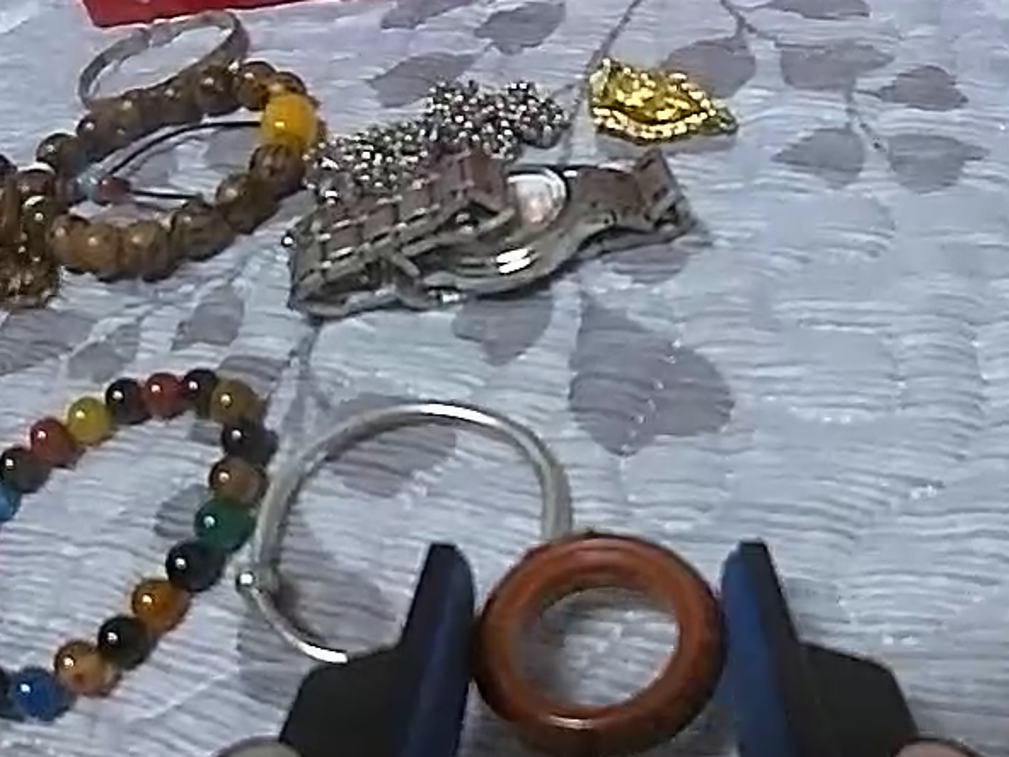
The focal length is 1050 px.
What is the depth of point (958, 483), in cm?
13.7
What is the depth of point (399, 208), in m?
0.181
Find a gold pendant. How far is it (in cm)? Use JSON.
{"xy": [657, 101], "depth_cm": 20.6}
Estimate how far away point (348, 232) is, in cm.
18.3
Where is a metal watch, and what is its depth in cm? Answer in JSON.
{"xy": [491, 225], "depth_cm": 17.6}
